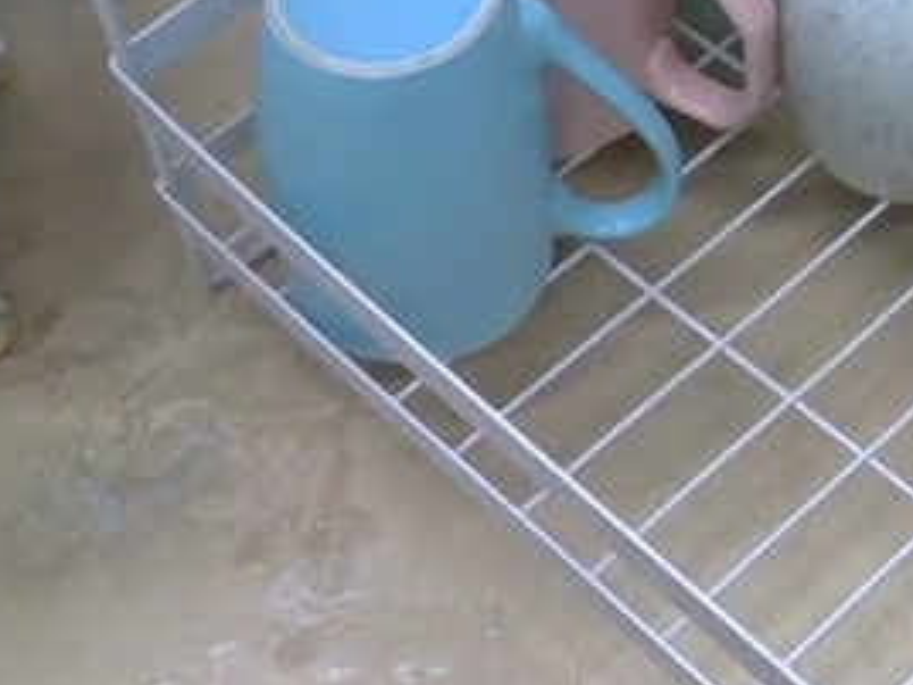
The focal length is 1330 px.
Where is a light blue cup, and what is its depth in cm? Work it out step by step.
Location: (403, 107)
Endpoints: (315, 245), (546, 9)
Apparent size = sqrt((546 - 315)^2 + (245 - 9)^2) = 330 px
Actual size ≈ 8.3 cm
Depth = focal length * actual size / apparent size = 1330 * 8.3 / 330 = 33.5 cm
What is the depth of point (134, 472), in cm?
43.9
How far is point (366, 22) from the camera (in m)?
0.31
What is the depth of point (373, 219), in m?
0.34
